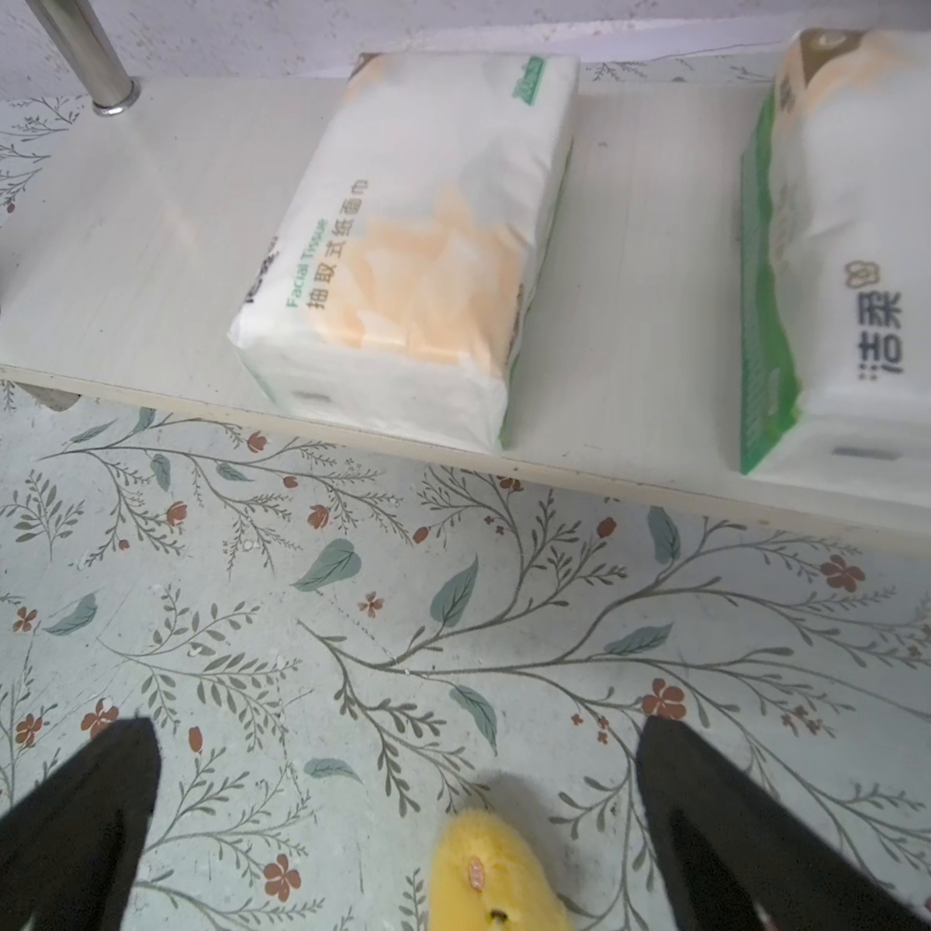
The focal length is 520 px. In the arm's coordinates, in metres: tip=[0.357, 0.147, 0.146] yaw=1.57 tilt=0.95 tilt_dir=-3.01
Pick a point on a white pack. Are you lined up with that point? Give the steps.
White pack: at (379, 321)
Spot straight below the gripper: (455, 748)
Offset right in the picture ≈ -0.008 m
Offset up in the picture ≈ 0.101 m
Picture right, in the arm's axes = (cos(yaw), sin(yaw)) = (cos(1.57), sin(1.57)) = (0.001, 1.000)
Picture up, in the arm's axes = (-sin(yaw), cos(yaw)) = (-1.000, 0.001)
Move = offset right × picture right + offset up × picture up = -0.008 × (0.001, 1.000) + 0.101 × (-1.000, 0.001) = (-0.101, -0.008) m
Target = tip + move = (0.357, 0.147) + (-0.101, -0.008) = (0.256, 0.139) m
Distance to move = √((-0.101)² + (-0.008)²) = 0.101 m
Lined up (within 0.02 m)? 0.101 ≥ 0.02, so no
